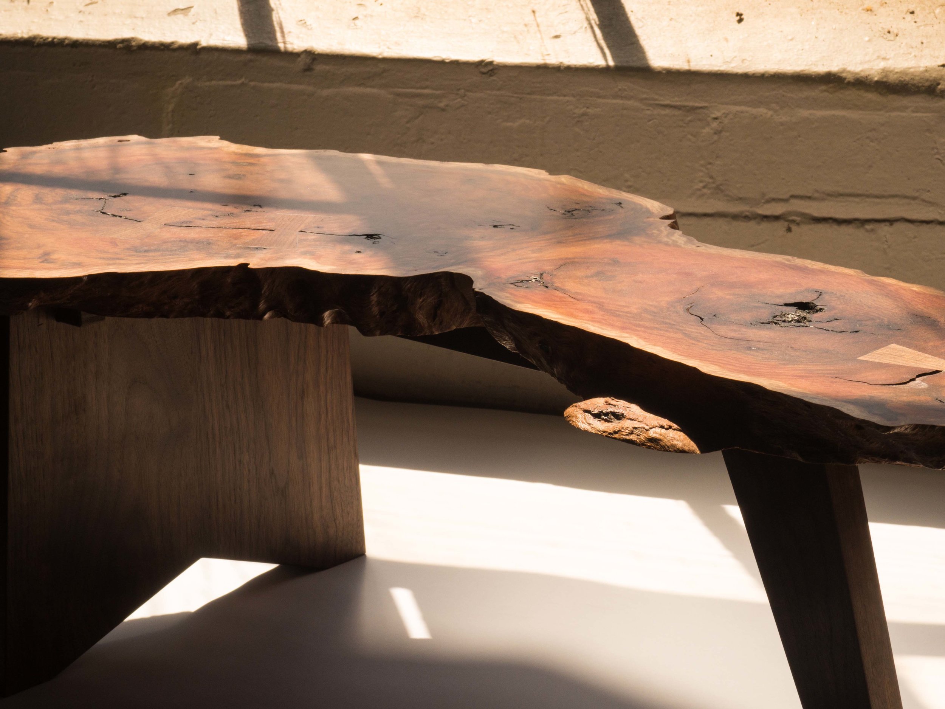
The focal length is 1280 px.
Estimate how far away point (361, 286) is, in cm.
130.0
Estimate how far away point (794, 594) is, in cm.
129.0
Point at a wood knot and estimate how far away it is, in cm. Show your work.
Location: (628, 424)
Endpoints: (568, 407), (697, 447)
Apparent size = √((697 − 568)² + (447 − 407)²) = 135 px
Physical size ≈ 12.0 cm
Distance from the camera = focal length × physical size ÷ apparent size = 1280 × 12.0 ÷ 135 = 113.8 cm
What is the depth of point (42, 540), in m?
1.583
